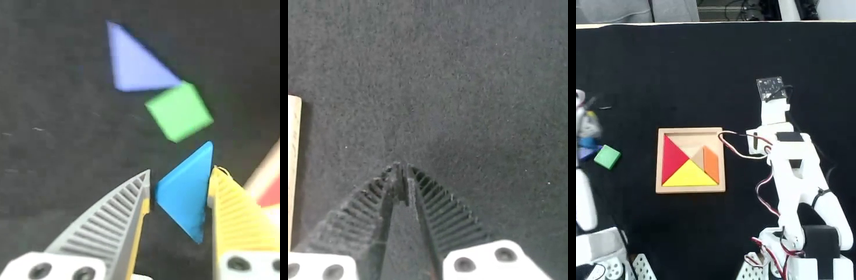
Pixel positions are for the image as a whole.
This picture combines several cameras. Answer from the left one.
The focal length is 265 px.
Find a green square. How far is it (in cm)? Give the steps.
Pixel: (178, 110)
Endpoints: (166, 90), (192, 134)
Apparent span = √((192 - 166)² + (134 - 90)²) = 51 px
Actual span ≈ 4.2 cm
Distance = focal length · actual span / apparent span = 265 · 4.2 / 51 = 21.8 cm
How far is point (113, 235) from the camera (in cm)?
8.7
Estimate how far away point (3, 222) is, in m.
0.248
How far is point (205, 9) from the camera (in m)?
0.185
